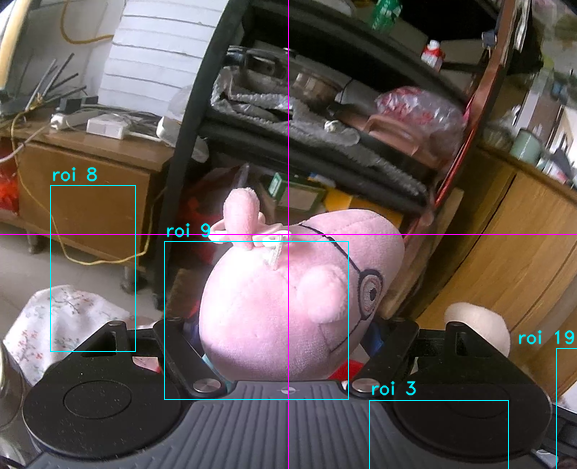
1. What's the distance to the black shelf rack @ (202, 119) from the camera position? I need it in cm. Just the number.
42.8
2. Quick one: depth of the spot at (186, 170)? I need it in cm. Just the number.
47.9
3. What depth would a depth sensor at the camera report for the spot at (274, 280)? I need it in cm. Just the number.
9.1
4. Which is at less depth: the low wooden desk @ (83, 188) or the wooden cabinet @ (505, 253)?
low wooden desk
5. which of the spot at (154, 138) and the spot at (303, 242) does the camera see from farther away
spot at (154, 138)
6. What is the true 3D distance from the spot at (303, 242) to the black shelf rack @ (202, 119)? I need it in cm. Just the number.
42.9
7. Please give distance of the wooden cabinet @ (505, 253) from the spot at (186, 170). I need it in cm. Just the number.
80.0
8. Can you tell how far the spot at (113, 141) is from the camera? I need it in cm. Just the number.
48.4
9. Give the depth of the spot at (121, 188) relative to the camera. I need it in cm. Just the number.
47.7
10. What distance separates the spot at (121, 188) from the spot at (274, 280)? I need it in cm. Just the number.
53.2
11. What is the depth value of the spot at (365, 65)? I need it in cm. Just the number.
53.1
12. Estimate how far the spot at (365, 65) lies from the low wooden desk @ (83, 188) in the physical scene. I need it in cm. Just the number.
71.4
